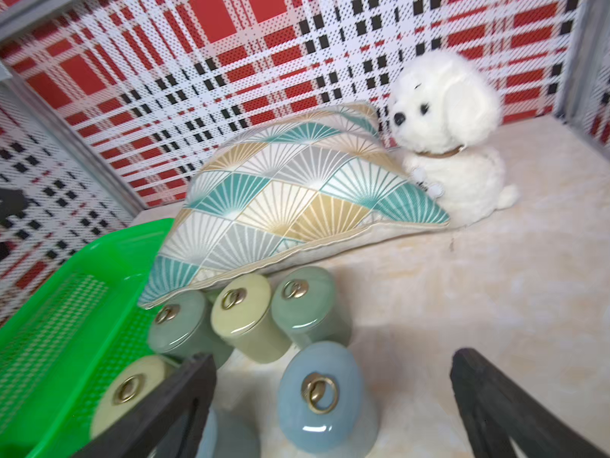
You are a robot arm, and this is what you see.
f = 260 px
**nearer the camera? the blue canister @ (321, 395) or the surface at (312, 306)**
The nearer one is the blue canister @ (321, 395).

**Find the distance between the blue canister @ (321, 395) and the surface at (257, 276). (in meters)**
I'd say 0.166 meters.

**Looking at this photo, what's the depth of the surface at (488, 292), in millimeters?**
305 millimeters, roughly.

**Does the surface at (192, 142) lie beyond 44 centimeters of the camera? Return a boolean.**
true

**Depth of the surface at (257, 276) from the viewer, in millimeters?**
Its depth is about 342 millimeters.

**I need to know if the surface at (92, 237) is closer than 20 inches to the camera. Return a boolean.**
false

